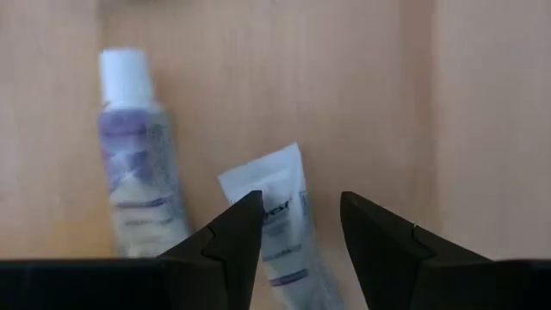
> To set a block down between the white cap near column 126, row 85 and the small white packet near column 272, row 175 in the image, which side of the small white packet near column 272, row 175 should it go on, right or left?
left
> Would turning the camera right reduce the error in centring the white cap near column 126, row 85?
no
